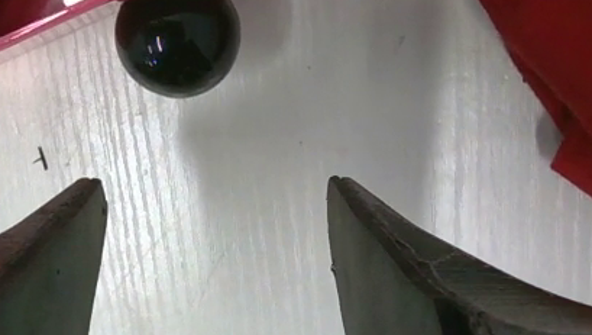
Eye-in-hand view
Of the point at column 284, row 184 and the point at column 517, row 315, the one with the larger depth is the point at column 284, row 184.
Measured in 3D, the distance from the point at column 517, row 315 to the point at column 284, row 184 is 11 centimeters.
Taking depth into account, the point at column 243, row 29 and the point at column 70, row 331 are 9 centimeters apart.
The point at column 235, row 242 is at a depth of 19 centimeters.
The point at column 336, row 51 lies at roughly 17 centimeters from the camera.
